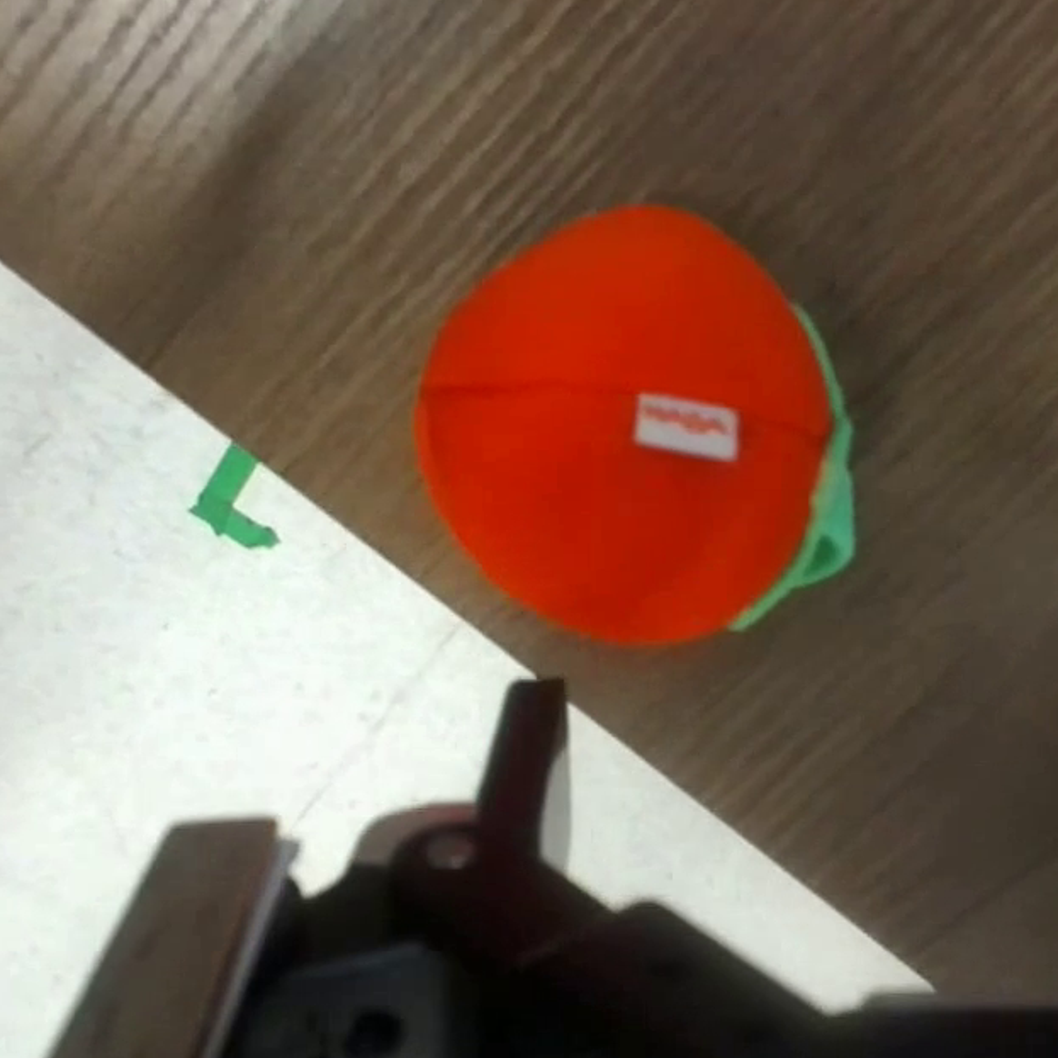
Input: Is the width of the toy near column 625, row 433 above 0.022 metres?
A: Yes
B: No
Output: A
Input: What's the range from the camera to the toy near column 625, row 433?
A: 0.13 metres
B: 0.56 metres
C: 0.22 metres
D: 0.35 metres
Output: A
